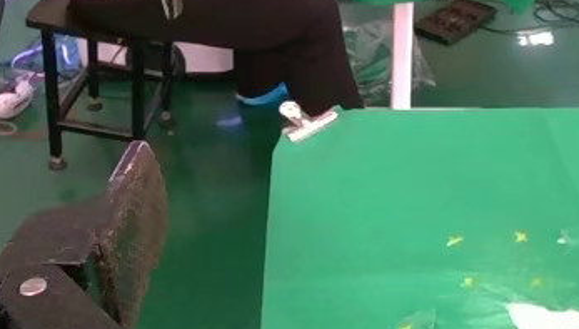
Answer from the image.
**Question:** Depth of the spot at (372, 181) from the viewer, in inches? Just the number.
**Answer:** 32.0

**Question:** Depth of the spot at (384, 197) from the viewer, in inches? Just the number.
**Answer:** 31.1

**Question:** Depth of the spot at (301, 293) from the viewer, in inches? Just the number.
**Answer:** 27.2

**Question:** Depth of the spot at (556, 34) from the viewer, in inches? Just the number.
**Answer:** 97.8

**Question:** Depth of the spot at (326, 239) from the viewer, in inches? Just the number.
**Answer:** 29.4

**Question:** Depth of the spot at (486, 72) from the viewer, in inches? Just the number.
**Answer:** 91.3

